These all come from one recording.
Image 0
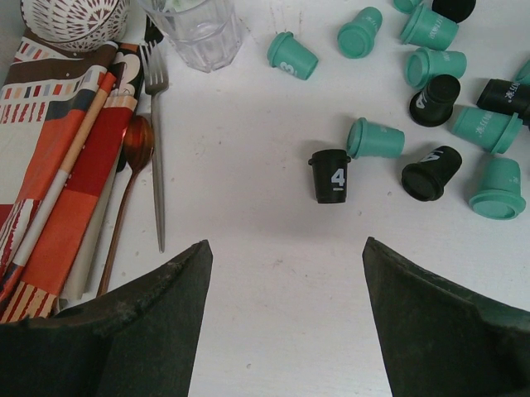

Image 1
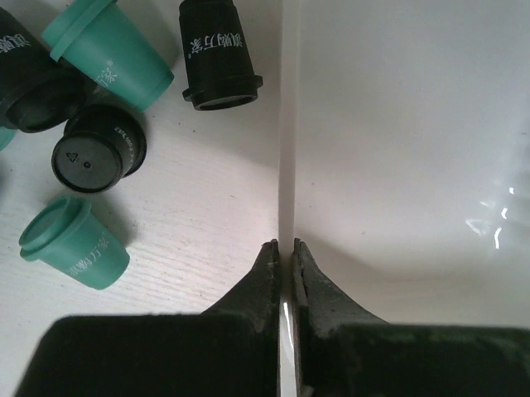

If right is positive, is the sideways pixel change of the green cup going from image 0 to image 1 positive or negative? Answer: Negative
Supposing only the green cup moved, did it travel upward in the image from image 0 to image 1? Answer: No
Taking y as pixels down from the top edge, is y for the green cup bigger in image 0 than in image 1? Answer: No
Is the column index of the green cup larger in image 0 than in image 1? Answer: Yes
